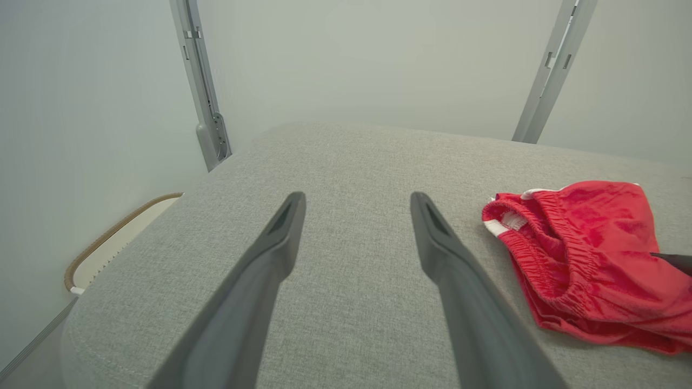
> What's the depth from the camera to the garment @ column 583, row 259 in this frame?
~18.7 cm
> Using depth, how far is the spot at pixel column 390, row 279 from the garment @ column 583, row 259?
~14.6 cm
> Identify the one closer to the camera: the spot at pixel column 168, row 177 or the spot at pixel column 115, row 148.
the spot at pixel column 115, row 148
